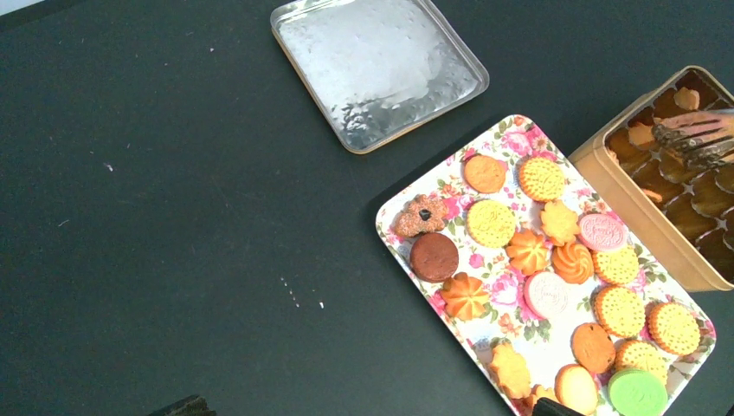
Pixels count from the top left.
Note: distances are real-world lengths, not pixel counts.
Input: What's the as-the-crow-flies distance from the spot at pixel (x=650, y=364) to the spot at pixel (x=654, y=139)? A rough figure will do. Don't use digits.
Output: Twenty-two centimetres
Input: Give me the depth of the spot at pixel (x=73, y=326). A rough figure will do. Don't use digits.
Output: Thirty centimetres
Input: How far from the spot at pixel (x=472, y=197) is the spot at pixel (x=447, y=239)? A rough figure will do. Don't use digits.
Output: Six centimetres
